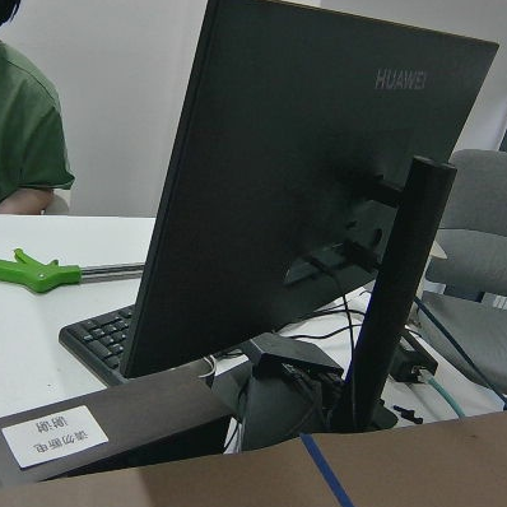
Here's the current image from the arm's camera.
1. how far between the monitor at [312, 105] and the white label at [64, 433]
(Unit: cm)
Just about 35.2cm.
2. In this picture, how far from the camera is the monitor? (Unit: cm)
Roughly 47.8cm from the viewpoint.
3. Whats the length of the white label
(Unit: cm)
About 7.7cm, I think.
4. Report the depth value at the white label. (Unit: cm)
Close to 51.5cm.
